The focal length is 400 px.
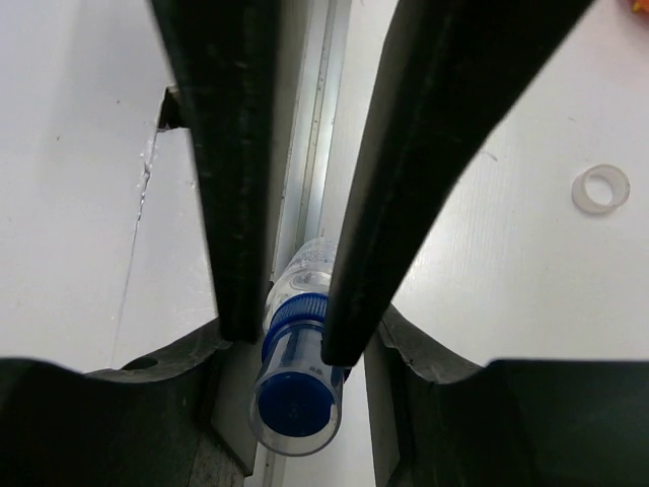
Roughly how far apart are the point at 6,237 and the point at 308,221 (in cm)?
37.5

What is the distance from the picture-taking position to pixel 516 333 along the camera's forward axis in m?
0.425

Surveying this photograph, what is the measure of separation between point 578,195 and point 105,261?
55.0 cm

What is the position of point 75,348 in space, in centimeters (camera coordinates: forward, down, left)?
(45.9, 12.6, 30.1)

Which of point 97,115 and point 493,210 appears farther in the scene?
point 97,115

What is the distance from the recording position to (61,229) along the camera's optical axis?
1.577 ft

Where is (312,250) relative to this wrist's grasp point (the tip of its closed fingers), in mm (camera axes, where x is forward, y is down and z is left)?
(12, -15, 2)

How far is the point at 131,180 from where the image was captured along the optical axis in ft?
1.582

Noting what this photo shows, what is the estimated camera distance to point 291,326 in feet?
0.307

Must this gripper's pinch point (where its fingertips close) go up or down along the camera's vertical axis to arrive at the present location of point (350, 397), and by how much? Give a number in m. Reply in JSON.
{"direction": "down", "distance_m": 0.150}

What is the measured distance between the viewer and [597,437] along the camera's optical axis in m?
0.030

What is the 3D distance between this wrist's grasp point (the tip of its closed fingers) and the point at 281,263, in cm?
32.0

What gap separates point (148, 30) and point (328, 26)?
23.2cm

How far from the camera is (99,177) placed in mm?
486

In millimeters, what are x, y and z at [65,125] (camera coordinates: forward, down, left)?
(499, -146, 340)

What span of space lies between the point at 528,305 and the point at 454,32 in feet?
1.467

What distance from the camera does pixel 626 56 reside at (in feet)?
1.500

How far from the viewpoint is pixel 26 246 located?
481 millimetres

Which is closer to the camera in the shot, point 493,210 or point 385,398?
point 385,398

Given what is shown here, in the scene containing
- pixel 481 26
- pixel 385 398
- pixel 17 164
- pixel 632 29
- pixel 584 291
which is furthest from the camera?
pixel 17 164

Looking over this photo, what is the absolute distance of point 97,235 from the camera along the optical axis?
1.561ft

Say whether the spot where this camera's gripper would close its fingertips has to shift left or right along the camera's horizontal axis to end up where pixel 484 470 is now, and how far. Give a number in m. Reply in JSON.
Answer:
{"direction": "right", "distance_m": 0.019}

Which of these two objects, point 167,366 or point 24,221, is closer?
point 167,366

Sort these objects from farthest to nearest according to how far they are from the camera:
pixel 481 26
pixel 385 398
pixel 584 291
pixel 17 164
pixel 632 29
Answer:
pixel 17 164, pixel 632 29, pixel 584 291, pixel 385 398, pixel 481 26

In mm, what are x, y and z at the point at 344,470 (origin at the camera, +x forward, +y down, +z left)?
(419, 243, -11)

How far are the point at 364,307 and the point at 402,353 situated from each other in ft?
0.081

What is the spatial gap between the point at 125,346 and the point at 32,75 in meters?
0.373
